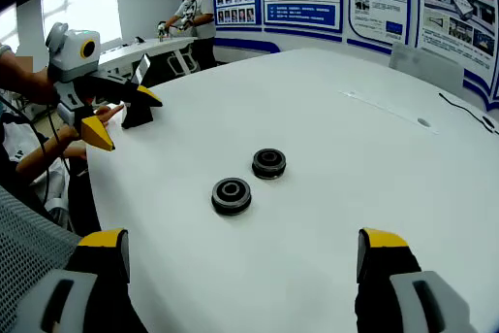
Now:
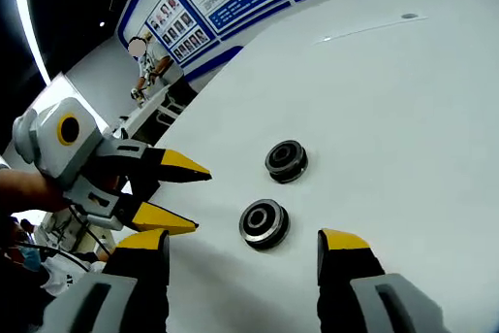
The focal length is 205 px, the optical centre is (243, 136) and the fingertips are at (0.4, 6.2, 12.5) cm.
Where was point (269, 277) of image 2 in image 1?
[217, 234]
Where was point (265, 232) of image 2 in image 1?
[230, 201]
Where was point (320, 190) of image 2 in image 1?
[285, 197]
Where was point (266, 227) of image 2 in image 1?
[233, 198]
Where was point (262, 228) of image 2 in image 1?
[229, 197]
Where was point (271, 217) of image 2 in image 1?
[240, 195]
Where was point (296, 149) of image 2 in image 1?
[281, 159]
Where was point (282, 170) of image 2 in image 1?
[263, 167]
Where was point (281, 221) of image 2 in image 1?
[245, 201]
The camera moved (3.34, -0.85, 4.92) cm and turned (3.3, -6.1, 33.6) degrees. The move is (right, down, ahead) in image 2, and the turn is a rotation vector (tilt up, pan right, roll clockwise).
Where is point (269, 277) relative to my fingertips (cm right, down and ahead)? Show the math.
Same point in image 1: (217, 234)
Lens distortion: too large to triangulate
Depth by eye ≈ 13.3 cm
Right of the camera ≈ 2.1 cm
Down from the camera ≈ 11.1 cm
From the fingertips = (right, down, depth) - fingertips = (2.1, 11.1, 13.3) - (0.4, 6.2, 12.5) = (1.7, 4.9, 0.8) cm
Between the fingers? no
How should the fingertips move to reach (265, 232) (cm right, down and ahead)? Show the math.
Same point in image 1: (230, 201)
Lens distortion: small
Without the rotation = (230, 201) rotated by (-3.3, 6.1, -33.6) degrees = (293, 204)
Parallax in x = 293 - 265 = 28 px
Pixels from centre = 293 - 243 = 50 px
Depth = (focal length · move right - pixels from centre · move ahead) / parallax = (205 · 3.34 - 50 · 4.92) / 28 = (684.7 - 246) / 28 = 438.7 / 28 = 15.7 cm
Right of the camera ≈ 1.8 cm
Down from the camera ≈ 8.0 cm
From the fingertips = (right, down, depth) - fingertips = (1.8, 8.0, 15.7) - (0.4, 6.2, 12.5) = (1.4, 1.8, 3.2) cm
Between the fingers? no
